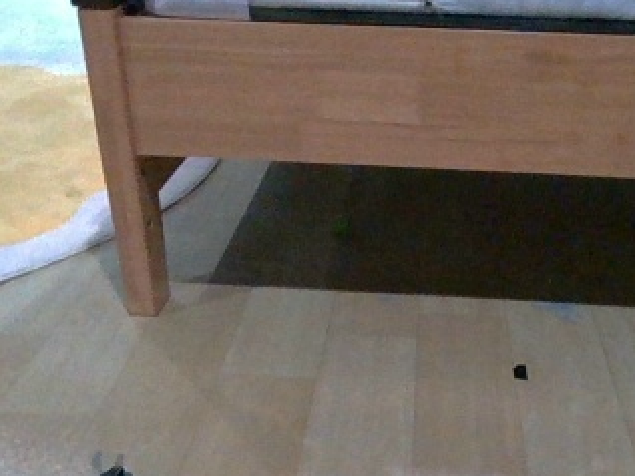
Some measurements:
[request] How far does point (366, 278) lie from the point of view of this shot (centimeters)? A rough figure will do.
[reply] It's 124 cm away.
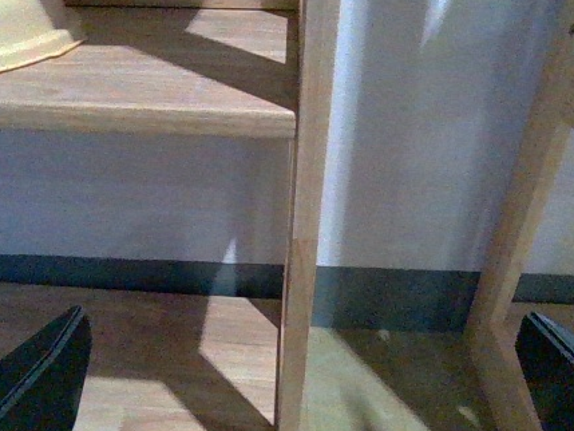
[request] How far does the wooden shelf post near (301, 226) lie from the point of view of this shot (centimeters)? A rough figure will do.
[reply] It's 34 cm away.
